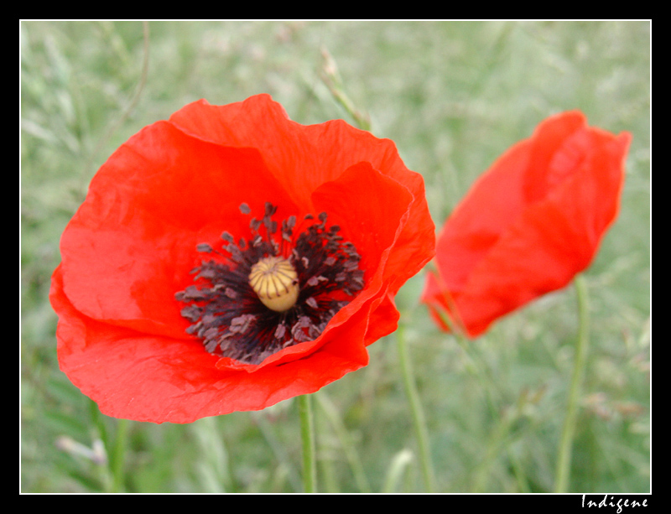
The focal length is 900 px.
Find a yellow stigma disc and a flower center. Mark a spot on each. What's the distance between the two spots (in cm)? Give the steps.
Yellow stigma disc: pixel (275, 282), depth ≈ 16.5 cm
Flower center: pixel (271, 287), depth ≈ 16.5 cm
Gap in the image plane ≈ 0.1 cm
Depth gap = 16.5 - 16.5 = 0.0 cm
Distance = √(gap in the image plane² + depth gap²) = √(0.1² + 0.0²) = 0.1 cm
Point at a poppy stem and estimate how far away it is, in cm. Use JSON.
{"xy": [573, 389], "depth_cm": 17.5}
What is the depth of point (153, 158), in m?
0.161
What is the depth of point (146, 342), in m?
0.157
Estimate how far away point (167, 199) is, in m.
0.168
